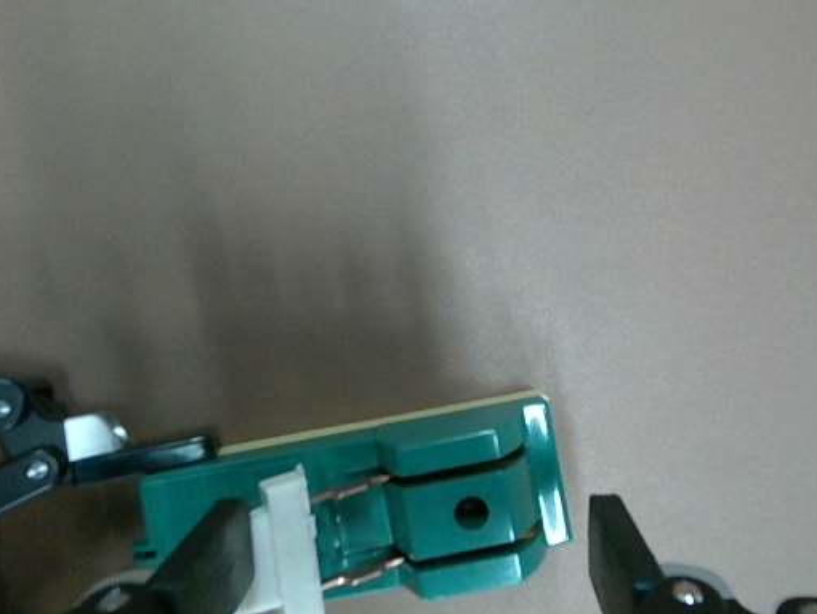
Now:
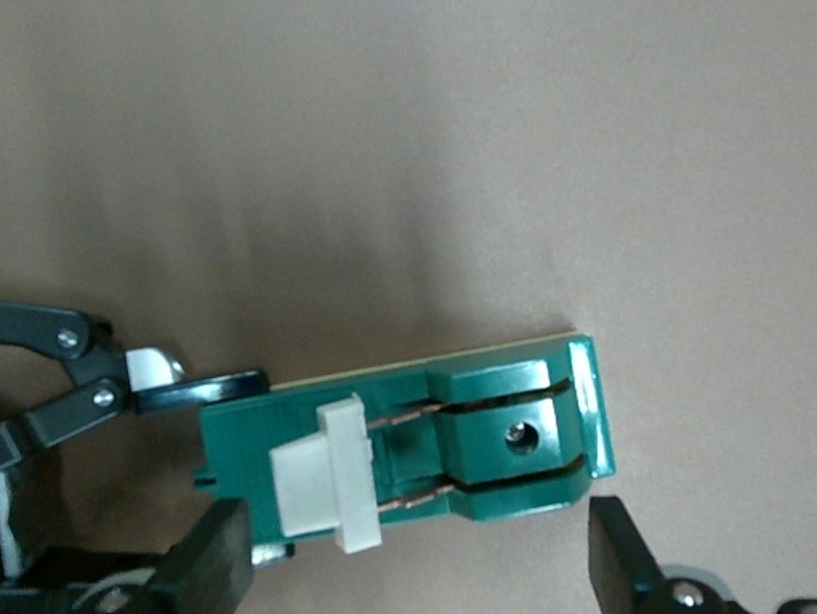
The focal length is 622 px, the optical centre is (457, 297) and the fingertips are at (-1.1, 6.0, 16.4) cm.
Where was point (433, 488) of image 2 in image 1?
[381, 562]
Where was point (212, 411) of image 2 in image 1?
[153, 481]
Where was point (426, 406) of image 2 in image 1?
[375, 476]
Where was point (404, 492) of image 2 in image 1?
[353, 566]
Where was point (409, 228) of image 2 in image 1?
[377, 280]
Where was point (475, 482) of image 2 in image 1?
[423, 558]
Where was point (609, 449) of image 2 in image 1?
[566, 515]
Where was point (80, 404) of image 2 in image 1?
[12, 478]
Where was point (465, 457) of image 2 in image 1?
[413, 532]
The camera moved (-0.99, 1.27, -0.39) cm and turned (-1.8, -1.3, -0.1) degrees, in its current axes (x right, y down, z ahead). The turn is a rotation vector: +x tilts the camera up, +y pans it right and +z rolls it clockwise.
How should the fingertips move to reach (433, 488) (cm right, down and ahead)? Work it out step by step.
Same point in image 1: (381, 562)
Lens distortion: small
Corrected for the turn = (381, 562) rotated by (1.8, 1.3, 0.1) degrees = (396, 538)
Shift in y = 538 - 488 = 50 px
Pixels from centre = 538 - 297 = 241 px
Depth = (focal length * move down - pixels from centre * move ahead) / shift = (622 * 1.27 - 241 * (-0.39)) / 50 = (789.94 - (-93.99)) / 50 = 883.93 / 50 = 17.7 cm
Right of the camera = (x - centre x) * depth / focal length = (433 - 457) * 17.7 / 622 = -0.7 cm
Down from the camera = (y - centre y) * depth / focal length = (488 - 297) * 17.7 / 622 = 5.4 cm
From the fingertips = (right, down, depth) - fingertips = (-0.7, 5.4, 17.7) - (-1.1, 6.0, 16.4) = (0.4, -0.6, 1.3) cm
Between the fingers? maybe
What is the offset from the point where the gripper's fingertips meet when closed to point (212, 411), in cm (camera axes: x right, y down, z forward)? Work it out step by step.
Same point in image 1: (153, 481)
Lens distortion: small
Corrected for the turn = (153, 481) rotated by (1.8, 1.3, 0.1) degrees = (173, 458)
Shift in y = 458 - 411 = 47 px
Pixels from centre = 458 - 297 = 161 px
Depth = (focal length * move down - pixels from centre * move ahead) / shift = (622 * 1.27 - 161 * (-0.39)) / 47 = (789.94 - (-62.79)) / 47 = 852.73 / 47 = 18.1 cm
Right of the camera = (x - centre x) * depth / focal length = (212 - 457) * 18.1 / 622 = -7.1 cm
Down from the camera = (y - centre y) * depth / focal length = (411 - 297) * 18.1 / 622 = 3.3 cm
From the fingertips = (right, down, depth) - fingertips = (-7.1, 3.3, 18.1) - (-1.1, 6.0, 16.4) = (-6.0, -2.7, 1.7) cm
Between the fingers? no
